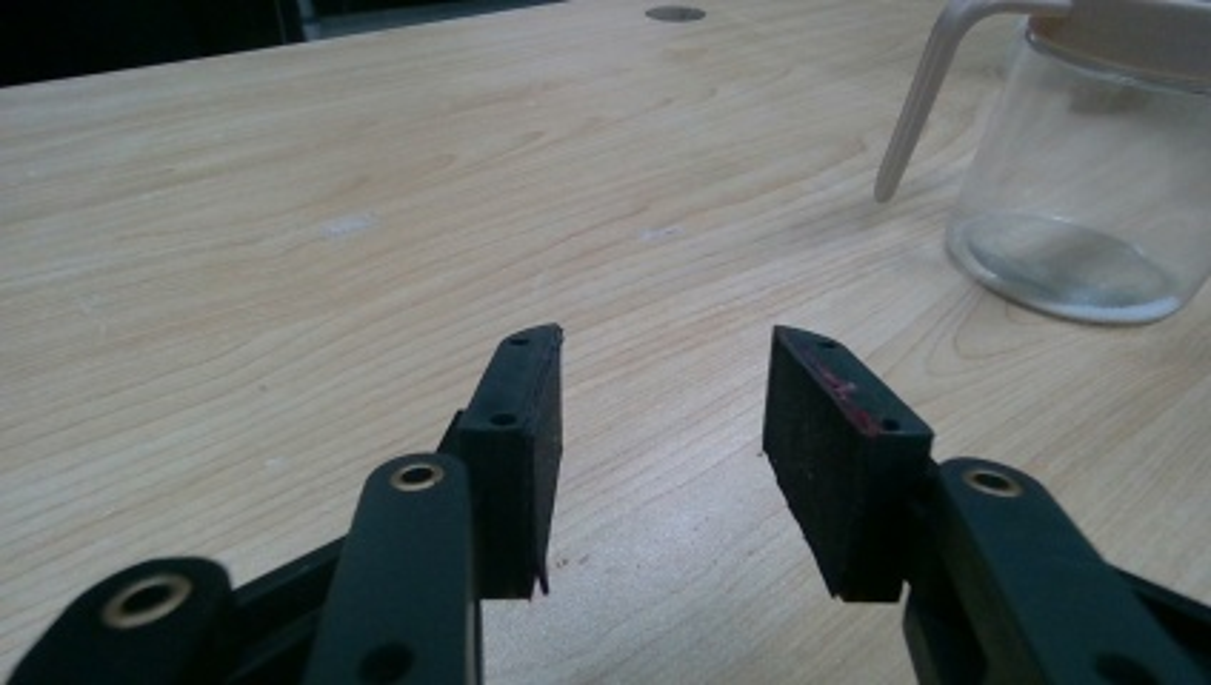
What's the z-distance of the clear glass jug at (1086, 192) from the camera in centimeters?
18.4cm
